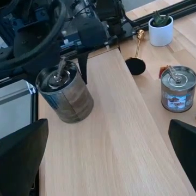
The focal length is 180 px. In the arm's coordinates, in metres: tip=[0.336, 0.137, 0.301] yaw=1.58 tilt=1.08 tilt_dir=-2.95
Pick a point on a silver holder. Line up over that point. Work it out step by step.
Silver holder: pixel (66, 94)
Where the gripper would land: (142, 188)
Error right in the image ~ -0.089 m
Error up in the image ~ 0.124 m
Image right, in the arm's axes = (cos(yaw), sin(yaw)) = (cos(1.58), sin(1.58)) = (-0.009, 1.000)
Image up, in the arm's axes = (-sin(yaw), cos(yaw)) = (-1.000, -0.009)
Move = error right * image right + error up * image up = -0.089 * (-0.009, 1.000) + 0.124 * (-1.000, -0.009) = (-0.123, -0.090) m
Target = tip + move = (0.336, 0.137) + (-0.123, -0.090) = (0.213, 0.047) m
Length of the move = sqrt((-0.123)**2 + (-0.090)**2) = 0.152 m
Lined up before moving (within 0.02 m)? 0.152 >= 0.02, so no
